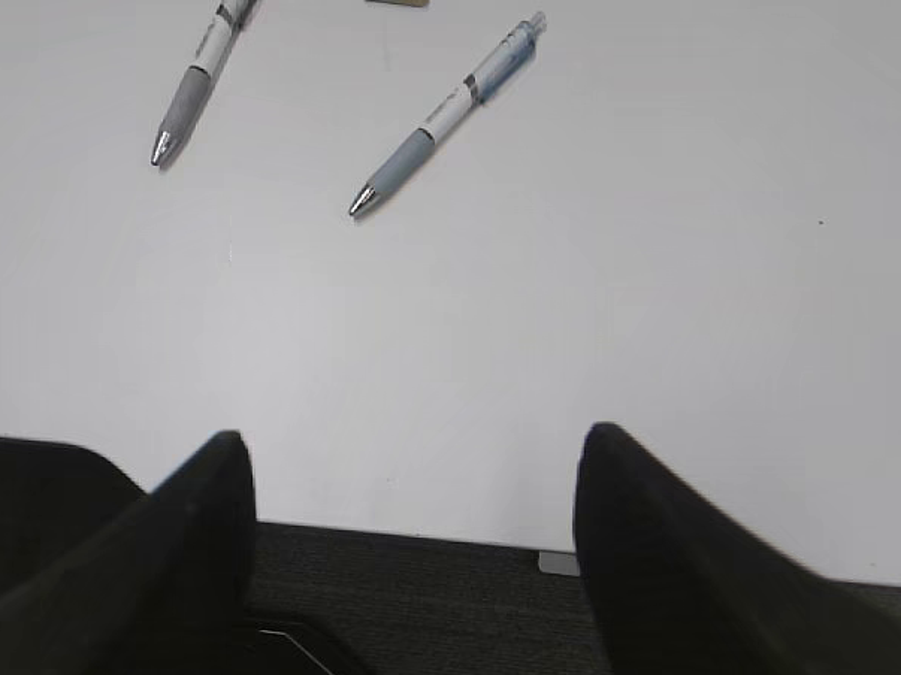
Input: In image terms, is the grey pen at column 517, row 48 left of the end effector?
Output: no
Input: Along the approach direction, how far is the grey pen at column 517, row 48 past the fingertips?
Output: approx. 28.8 cm
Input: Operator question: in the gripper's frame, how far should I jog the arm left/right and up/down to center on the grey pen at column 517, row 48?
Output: right by 5.5 cm, up by 5.0 cm
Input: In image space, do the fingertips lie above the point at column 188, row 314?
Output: no
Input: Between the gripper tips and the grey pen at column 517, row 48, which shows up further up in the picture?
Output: the grey pen at column 517, row 48
